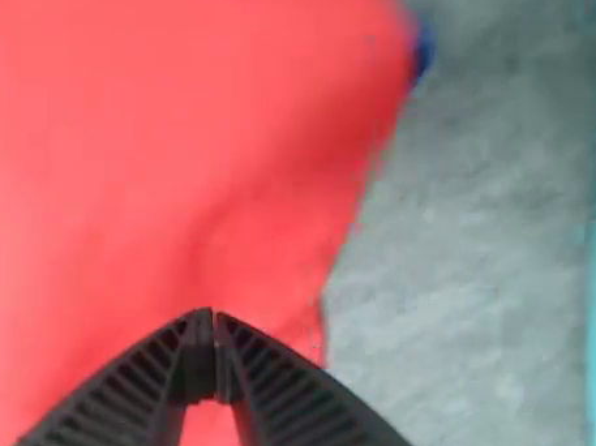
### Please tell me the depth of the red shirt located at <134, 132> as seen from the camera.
15.7 centimeters.

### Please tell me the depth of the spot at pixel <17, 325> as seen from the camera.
18.3 centimeters.

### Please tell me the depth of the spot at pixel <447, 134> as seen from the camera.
21.9 centimeters.

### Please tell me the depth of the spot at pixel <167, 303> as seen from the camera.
18.9 centimeters.

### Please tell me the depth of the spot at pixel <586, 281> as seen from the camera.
22.8 centimeters.

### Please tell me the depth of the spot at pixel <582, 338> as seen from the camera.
23.2 centimeters.

